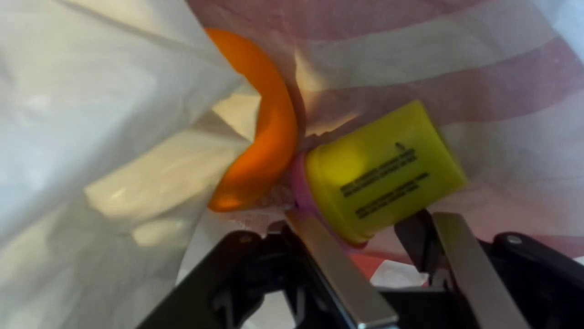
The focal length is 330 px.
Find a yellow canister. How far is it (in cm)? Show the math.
Position in the image: (380, 172)
Opposite edges: (317, 208), (440, 137)
Span in pixels = √((440 − 317)² + (208 − 137)²) = 142 px
Physical span ≈ 5.3 cm
Distance from the camera = focal length × physical span ÷ span in pixels = 330 × 5.3 ÷ 142 = 12.3 cm
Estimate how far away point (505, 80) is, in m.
0.129
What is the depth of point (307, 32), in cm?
14.1
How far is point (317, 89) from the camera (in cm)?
15.4
